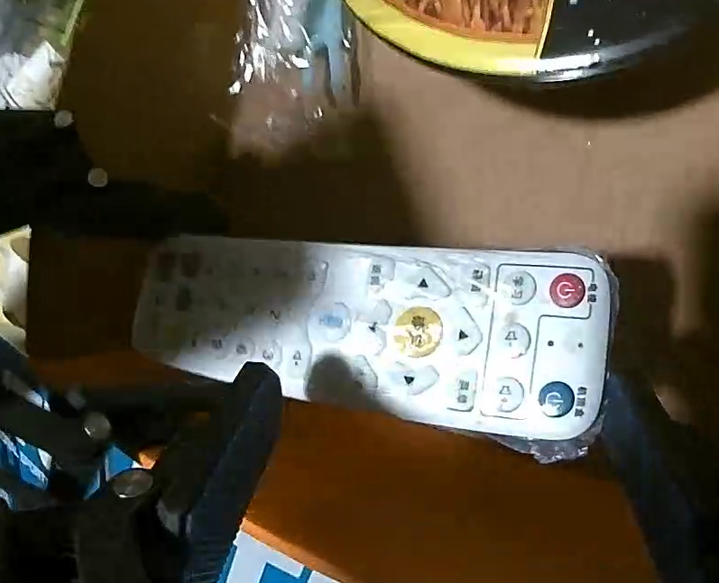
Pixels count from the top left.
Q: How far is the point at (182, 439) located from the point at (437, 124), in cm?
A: Somewhere around 14.7 cm.
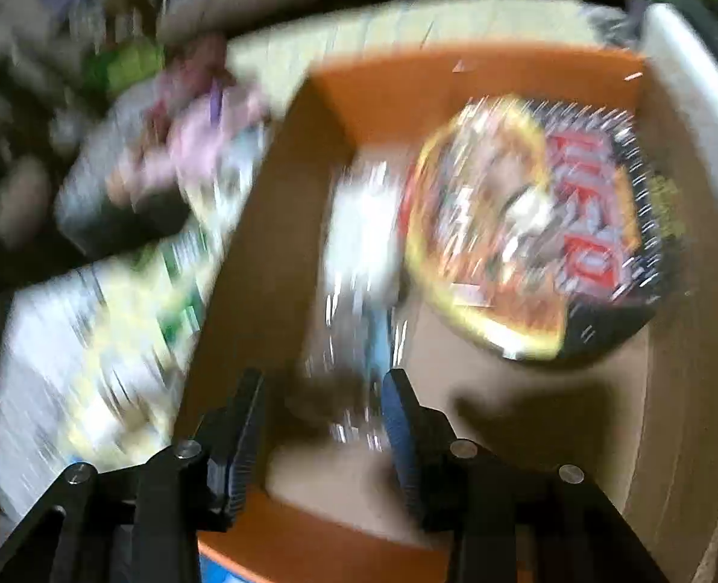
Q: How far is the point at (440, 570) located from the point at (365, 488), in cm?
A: Somewhere around 6.9 cm.
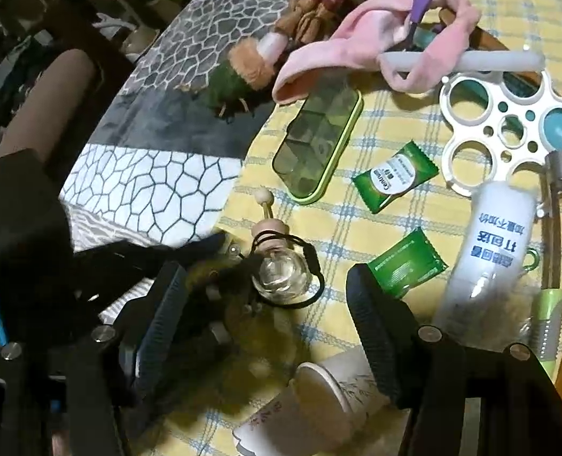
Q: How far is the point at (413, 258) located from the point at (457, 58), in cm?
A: Somewhere around 13.8 cm.
